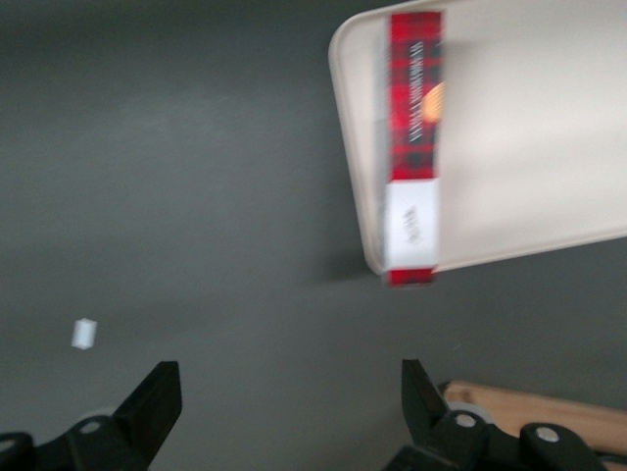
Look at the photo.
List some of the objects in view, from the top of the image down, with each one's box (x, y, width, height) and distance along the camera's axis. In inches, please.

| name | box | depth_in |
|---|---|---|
| white tray | [329, 0, 298, 273] | 15.5 |
| small white object | [384, 179, 55, 92] | 13.8 |
| small white object | [72, 318, 25, 31] | 18.2 |
| wooden board | [444, 382, 183, 74] | 18.1 |

